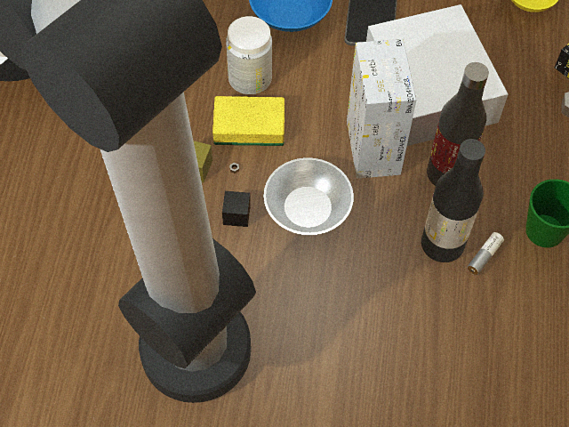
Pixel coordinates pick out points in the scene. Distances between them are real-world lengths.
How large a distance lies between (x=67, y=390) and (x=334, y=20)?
0.70 meters

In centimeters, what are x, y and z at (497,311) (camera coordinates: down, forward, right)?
(13.0, 131.5, 28.2)

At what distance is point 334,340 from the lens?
129.2 cm

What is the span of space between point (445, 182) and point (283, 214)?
0.836 ft

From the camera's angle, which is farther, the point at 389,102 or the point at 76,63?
the point at 389,102

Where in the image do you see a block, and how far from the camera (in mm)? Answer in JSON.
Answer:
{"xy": [236, 208], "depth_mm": 1349}

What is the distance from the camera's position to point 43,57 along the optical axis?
29.53 inches

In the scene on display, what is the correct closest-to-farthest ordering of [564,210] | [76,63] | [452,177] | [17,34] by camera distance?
1. [76,63]
2. [17,34]
3. [452,177]
4. [564,210]

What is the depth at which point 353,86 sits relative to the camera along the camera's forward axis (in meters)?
1.37

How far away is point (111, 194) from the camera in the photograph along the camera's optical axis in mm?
1398

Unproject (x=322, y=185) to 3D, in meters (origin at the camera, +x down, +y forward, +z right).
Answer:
(-0.039, 1.400, 0.053)

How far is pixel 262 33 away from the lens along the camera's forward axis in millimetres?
1408

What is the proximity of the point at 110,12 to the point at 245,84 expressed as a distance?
0.72 meters

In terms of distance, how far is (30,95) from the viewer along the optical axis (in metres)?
1.48

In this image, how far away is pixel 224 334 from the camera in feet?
3.95

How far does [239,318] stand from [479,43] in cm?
54.6

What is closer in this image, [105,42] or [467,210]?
[105,42]

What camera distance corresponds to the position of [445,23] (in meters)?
1.47
